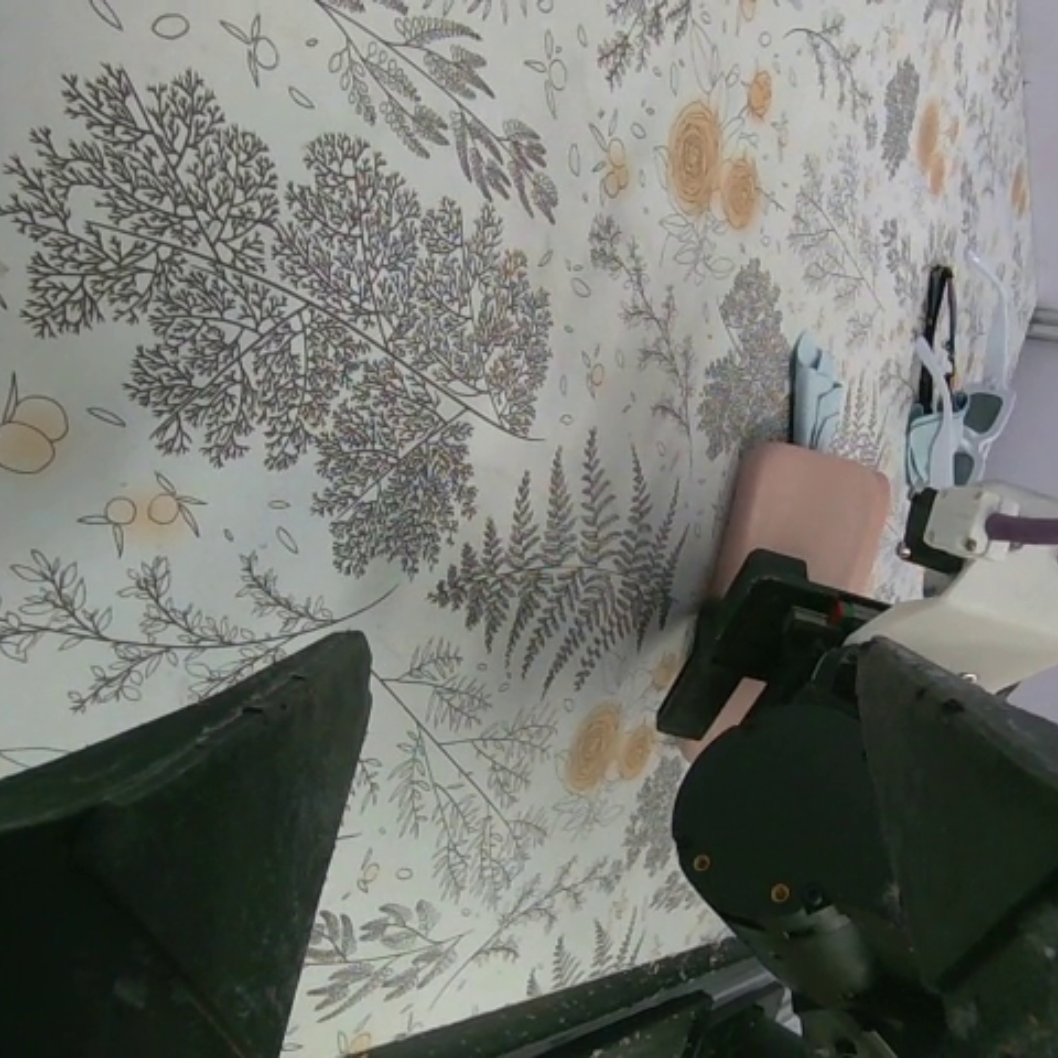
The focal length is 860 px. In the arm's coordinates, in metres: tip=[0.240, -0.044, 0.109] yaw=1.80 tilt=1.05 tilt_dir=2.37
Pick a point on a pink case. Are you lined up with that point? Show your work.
Pink case: at (807, 505)
Where the gripper would land if lowered straight down: (255, 524)
Error right in the picture ~ 0.260 m
Error up in the picture ~ -0.064 m, after correcting for the viewing angle (in raw pixels, the point is above the landing spot)
Picture right, in the arm's axes = (cos(yaw), sin(yaw)) = (cos(1.80), sin(1.80)) = (-0.227, 0.974)
Picture up, in the arm's axes = (-sin(yaw), cos(yaw)) = (-0.974, -0.227)
Move = error right * picture right + error up * picture up = 0.260 * (-0.227, 0.974) + (-0.064) * (-0.974, -0.227) = (0.003, 0.268) m
Target = tip + move = (0.240, -0.044) + (0.003, 0.268) = (0.243, 0.224) m
Distance to move = sqrt(0.003**2 + 0.268**2) = 0.268 m
Lined up (within 0.02 m)? 0.268 >= 0.02, so no
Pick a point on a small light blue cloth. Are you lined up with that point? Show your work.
Small light blue cloth: at (818, 402)
Where the gripper would land if lowered straight down: (255, 524)
Error right in the picture ~ 0.331 m
Error up in the picture ~ -0.031 m, after correcting for the viewing angle (in raw pixels, the point is above the landing spot)
Picture right, in the arm's axes = (cos(yaw), sin(yaw)) = (cos(1.80), sin(1.80)) = (-0.227, 0.974)
Picture up, in the arm's axes = (-sin(yaw), cos(yaw)) = (-0.974, -0.227)
Move = error right * picture right + error up * picture up = 0.331 * (-0.227, 0.974) + (-0.031) * (-0.974, -0.227) = (-0.045, 0.329) m
Target = tip + move = (0.240, -0.044) + (-0.045, 0.329) = (0.195, 0.285) m
Distance to move = sqrt((-0.045)**2 + 0.329**2) = 0.332 m
Lined up (within 0.02 m)? 0.332 >= 0.02, so no
